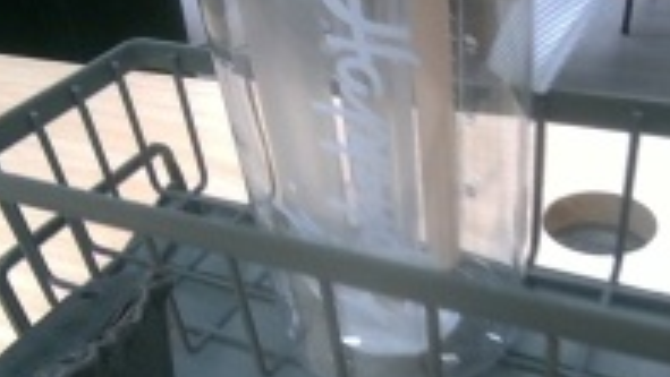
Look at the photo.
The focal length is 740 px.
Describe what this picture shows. A clear container with white cursive lettering stands in a grey wire basket, with a dark item at the lower left and a pale wood-look surface with a round hole behind it.
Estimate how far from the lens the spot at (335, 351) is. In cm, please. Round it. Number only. 19
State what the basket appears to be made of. The basket appears to be made of coated metal wire.
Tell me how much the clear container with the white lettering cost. I can't tell from the photo what the container cost.
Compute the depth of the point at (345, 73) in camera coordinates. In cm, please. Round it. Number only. 15
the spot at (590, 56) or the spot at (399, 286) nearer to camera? spot at (399, 286)
